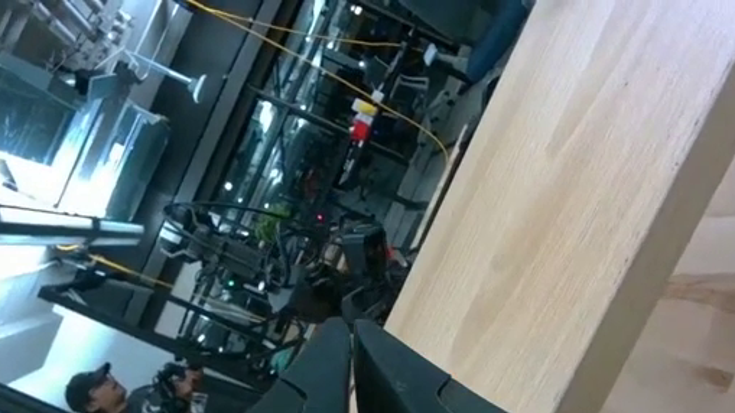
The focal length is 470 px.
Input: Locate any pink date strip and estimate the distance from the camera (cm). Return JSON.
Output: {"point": null, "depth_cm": null}
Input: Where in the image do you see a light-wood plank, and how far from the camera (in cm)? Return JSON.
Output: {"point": [579, 217], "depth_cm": 15.3}
